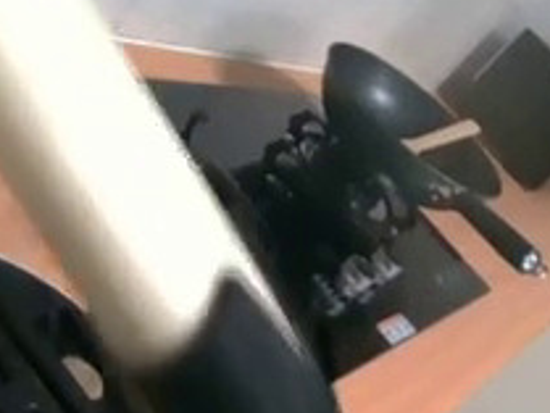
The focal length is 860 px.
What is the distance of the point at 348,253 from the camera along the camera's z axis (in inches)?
37.78

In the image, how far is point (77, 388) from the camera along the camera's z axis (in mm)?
284

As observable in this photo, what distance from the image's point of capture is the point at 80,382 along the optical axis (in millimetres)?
289

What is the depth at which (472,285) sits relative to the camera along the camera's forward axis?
1203 mm

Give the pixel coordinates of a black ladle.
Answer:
[380,96]

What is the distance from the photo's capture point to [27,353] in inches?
11.09

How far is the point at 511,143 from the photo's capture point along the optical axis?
1750 millimetres

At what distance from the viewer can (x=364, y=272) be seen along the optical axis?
0.931m

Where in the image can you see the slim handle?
[14,69]
